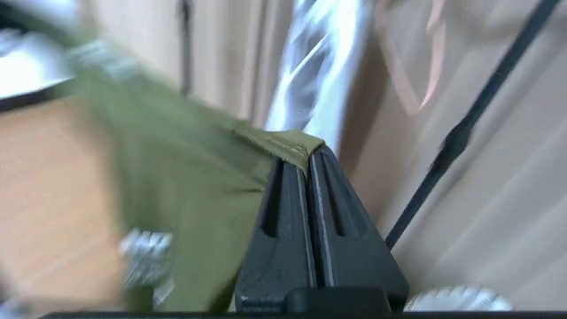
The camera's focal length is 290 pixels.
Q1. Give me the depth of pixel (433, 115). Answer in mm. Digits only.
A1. 644

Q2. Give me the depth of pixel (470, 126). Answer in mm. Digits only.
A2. 437

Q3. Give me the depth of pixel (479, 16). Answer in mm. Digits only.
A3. 522

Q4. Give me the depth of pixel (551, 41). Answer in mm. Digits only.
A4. 480

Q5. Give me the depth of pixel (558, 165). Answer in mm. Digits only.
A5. 551

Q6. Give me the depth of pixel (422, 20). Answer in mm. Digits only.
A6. 579

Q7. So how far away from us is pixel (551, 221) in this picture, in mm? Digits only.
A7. 601

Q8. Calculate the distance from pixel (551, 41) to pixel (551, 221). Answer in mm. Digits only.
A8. 373

